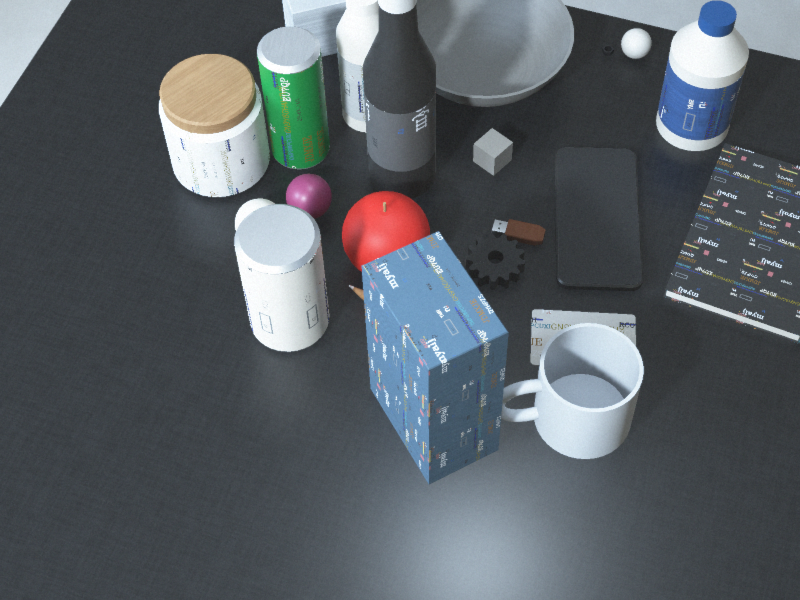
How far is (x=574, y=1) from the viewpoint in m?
2.388

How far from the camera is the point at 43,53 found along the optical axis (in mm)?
1346

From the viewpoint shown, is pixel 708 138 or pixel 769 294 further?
pixel 708 138

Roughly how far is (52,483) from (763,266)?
608mm

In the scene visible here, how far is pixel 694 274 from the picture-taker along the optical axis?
1177 millimetres

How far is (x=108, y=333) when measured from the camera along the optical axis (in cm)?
117.1

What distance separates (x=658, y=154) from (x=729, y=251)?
0.126 metres

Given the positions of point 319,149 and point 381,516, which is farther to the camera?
point 319,149

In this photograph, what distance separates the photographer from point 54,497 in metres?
1.089

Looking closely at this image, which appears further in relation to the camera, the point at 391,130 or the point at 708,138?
the point at 708,138

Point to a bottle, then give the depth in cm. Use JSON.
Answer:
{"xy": [702, 79], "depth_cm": 118.8}

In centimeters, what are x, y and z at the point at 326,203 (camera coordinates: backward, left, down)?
(-121.0, 6.3, -8.3)

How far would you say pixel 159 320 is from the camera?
1177mm

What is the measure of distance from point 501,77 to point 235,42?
0.850 ft

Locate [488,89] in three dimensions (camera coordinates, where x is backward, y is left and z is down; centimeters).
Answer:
(-130.5, -8.2, -19.6)

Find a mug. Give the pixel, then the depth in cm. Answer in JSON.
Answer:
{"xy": [585, 381], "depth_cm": 113.2}

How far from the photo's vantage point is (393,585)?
104.4 cm

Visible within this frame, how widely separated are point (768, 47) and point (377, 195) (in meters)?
1.358

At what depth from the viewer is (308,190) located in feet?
3.939
